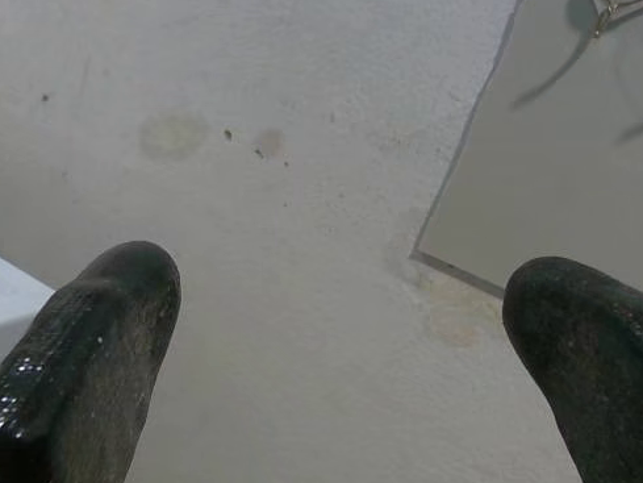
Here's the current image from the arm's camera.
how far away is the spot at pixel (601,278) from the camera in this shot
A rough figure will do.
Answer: 0.09 m
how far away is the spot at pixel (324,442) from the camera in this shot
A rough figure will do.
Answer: 0.45 m
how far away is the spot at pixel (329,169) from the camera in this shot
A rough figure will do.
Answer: 0.41 m
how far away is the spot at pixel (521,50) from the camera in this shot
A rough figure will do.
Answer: 0.34 m
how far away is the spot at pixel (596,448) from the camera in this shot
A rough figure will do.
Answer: 0.08 m
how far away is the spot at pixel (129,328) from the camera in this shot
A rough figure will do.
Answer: 0.07 m
